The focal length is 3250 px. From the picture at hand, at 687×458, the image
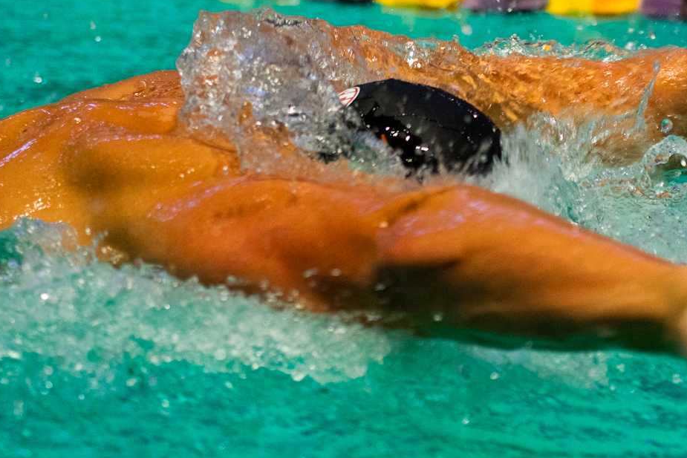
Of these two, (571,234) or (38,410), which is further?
(38,410)

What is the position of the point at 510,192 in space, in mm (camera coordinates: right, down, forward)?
(205, -45, 3994)

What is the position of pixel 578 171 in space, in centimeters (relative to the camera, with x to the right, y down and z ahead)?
(33, -8, 459)

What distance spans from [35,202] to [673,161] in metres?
1.09

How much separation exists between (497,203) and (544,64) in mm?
1603

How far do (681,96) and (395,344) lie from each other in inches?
30.2

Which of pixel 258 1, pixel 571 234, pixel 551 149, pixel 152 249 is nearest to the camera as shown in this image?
pixel 571 234

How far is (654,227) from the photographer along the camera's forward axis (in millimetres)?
4738

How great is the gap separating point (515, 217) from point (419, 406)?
3.78 feet

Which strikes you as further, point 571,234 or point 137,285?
point 137,285

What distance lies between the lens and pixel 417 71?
4420mm

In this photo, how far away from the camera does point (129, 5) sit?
812cm

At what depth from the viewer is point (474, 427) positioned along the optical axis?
4.12 m

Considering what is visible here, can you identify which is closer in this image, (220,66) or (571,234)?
(571,234)

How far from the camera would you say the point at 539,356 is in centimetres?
430

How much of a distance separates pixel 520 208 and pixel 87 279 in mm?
1001

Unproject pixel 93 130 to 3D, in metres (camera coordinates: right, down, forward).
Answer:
(-0.31, -0.12, 3.97)

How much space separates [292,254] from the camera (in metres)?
3.39

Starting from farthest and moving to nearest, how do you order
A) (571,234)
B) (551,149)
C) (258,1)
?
(258,1) > (551,149) > (571,234)

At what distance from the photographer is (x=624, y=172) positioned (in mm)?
4690

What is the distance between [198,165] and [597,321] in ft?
2.89

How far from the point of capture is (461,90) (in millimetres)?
4405

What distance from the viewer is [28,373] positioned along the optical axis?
4232 millimetres
